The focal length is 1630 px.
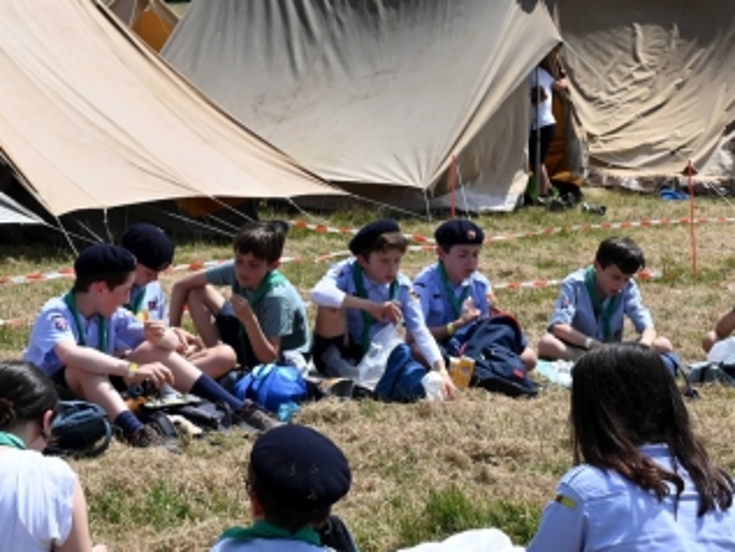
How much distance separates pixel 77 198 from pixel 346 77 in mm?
5651

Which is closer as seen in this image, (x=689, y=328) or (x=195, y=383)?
(x=195, y=383)

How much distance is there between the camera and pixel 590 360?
360 centimetres

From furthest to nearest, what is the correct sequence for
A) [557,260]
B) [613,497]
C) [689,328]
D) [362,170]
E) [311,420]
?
[362,170] → [557,260] → [689,328] → [311,420] → [613,497]

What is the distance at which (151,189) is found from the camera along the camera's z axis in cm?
1225

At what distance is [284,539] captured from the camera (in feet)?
11.9

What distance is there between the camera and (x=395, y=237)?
7323 millimetres

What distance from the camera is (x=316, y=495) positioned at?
11.6 ft

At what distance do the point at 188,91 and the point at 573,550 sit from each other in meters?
11.0

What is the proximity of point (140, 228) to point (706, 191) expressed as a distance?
1167 cm

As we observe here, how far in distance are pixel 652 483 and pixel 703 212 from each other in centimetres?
1298

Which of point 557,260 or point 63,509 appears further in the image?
point 557,260

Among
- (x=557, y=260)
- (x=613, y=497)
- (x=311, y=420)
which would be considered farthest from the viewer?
(x=557, y=260)

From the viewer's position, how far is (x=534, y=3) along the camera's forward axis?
16.7 metres

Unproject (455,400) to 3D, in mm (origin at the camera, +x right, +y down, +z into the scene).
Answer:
(382, 539, 7095)

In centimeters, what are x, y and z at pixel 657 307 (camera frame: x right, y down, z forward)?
(178, 20, 1016)

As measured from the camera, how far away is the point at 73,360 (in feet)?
20.9

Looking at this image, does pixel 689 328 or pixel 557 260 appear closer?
pixel 689 328

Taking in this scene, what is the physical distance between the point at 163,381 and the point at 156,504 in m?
1.13

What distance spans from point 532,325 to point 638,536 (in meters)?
6.06

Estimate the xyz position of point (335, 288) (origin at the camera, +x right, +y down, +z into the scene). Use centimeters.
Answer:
(-15, 6, 740)

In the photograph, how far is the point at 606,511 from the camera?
3427 millimetres

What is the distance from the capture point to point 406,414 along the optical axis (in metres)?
6.85
